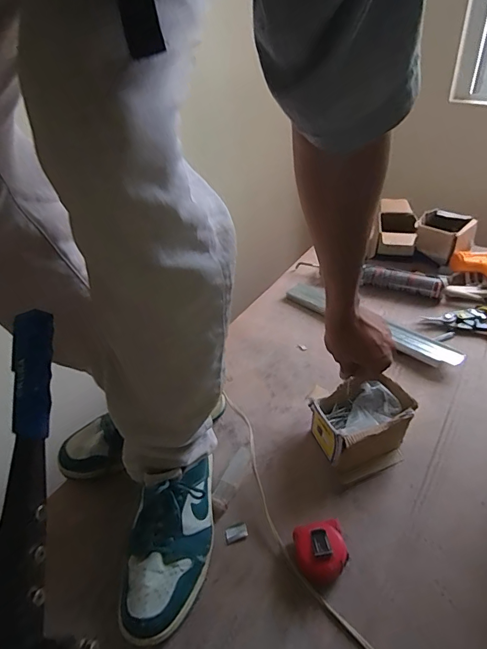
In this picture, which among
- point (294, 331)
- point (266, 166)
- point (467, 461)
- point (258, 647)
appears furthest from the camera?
point (266, 166)

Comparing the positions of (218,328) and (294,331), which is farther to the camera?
(294,331)

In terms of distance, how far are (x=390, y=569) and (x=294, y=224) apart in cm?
103.3

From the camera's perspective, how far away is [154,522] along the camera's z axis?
0.534 m

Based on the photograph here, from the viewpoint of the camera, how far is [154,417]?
0.466 m

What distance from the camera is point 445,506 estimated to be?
59.3cm

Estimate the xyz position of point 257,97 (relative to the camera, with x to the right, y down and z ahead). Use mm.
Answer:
(44, -706, 1273)

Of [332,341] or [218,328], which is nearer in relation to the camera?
[218,328]

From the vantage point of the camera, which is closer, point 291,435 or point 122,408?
point 122,408

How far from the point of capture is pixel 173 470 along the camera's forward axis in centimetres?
52.9

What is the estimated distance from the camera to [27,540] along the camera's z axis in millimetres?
287

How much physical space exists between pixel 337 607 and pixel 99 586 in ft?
0.991

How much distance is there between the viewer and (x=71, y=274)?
0.454m

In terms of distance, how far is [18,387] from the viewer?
312 mm

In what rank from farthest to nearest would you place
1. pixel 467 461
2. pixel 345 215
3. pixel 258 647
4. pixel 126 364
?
1. pixel 467 461
2. pixel 258 647
3. pixel 126 364
4. pixel 345 215

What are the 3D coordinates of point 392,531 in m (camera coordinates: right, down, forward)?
(0.203, 0.281, 0.569)

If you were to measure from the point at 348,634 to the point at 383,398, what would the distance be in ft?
1.049

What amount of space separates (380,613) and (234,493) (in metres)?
0.237

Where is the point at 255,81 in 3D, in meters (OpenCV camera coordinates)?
(0.035, -0.743, 1.250)

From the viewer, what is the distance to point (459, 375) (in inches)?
30.30

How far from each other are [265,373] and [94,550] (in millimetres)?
410

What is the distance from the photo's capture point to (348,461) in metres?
0.616

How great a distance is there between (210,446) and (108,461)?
17.8cm
